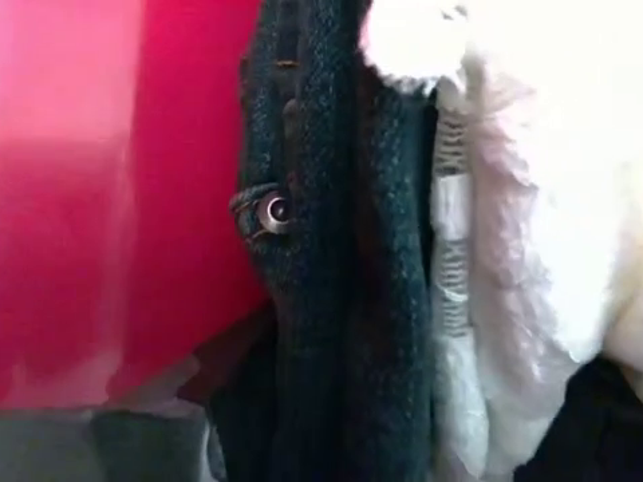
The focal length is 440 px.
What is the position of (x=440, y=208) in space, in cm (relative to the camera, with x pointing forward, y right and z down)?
(6.3, 1.7, -0.5)

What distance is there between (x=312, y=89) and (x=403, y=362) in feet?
0.144

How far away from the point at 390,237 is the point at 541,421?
0.036 m

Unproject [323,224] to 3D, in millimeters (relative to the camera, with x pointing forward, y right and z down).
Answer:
(69, 0, -3)

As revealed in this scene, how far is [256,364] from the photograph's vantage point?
77mm

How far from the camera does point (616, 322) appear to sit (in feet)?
0.194

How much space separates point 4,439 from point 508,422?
6.4 centimetres

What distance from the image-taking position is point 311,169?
2.67 inches

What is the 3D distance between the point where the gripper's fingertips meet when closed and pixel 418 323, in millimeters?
45

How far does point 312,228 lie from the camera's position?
6.9cm

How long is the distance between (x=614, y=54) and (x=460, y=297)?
39 millimetres

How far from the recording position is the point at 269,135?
0.256 ft

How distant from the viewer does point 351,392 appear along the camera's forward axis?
7.0 centimetres

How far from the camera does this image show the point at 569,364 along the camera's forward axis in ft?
0.192

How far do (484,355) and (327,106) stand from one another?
45 millimetres

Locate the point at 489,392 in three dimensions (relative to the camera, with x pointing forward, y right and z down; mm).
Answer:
(66, 26, 24)

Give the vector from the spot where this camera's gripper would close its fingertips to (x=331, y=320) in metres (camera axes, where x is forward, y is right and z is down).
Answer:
(-0.038, -0.012, -0.007)

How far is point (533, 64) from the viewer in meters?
0.056

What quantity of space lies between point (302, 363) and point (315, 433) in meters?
0.013

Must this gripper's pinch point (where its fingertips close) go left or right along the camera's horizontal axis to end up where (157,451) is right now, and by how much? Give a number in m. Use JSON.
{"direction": "left", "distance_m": 0.032}

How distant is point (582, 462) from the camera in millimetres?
62
